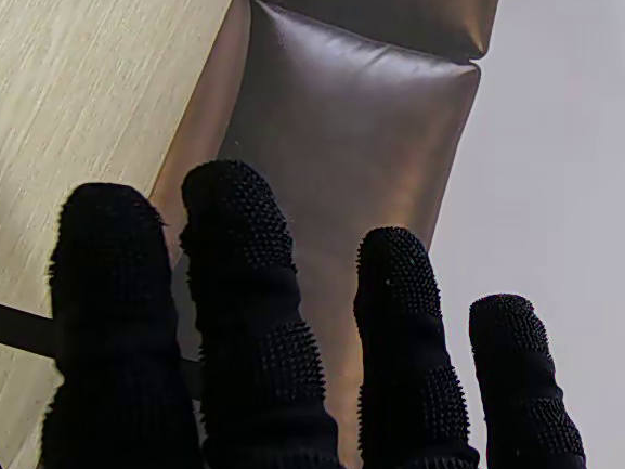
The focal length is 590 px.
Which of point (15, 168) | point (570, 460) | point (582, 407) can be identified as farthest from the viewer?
point (582, 407)

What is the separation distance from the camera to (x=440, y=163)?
0.470 meters

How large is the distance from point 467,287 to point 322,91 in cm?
19.7

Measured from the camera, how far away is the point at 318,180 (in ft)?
1.559

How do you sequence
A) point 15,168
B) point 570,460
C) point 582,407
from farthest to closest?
point 582,407, point 15,168, point 570,460

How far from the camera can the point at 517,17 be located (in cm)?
48.4

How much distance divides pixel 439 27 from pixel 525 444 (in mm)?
445

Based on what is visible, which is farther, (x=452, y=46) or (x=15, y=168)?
(x=452, y=46)

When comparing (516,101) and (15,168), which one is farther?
(516,101)

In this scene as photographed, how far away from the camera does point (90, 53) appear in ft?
1.122

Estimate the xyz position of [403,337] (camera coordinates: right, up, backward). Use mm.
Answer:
(17, -19, -108)

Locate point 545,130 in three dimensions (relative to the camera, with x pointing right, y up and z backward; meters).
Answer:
(0.193, 0.086, -0.467)

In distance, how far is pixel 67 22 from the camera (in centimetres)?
31.5

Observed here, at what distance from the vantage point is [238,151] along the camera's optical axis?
1.598 ft

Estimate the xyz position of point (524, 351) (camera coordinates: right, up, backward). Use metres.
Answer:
(0.042, -0.023, -0.113)

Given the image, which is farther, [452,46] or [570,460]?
[452,46]

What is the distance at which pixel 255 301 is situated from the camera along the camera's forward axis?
0.095 metres

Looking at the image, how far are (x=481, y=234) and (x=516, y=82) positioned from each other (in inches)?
5.23

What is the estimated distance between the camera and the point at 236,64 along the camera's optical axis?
1.625 feet

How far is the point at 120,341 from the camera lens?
8.7 cm

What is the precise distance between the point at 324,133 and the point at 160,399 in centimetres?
41.2

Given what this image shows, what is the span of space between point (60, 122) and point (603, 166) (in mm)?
389
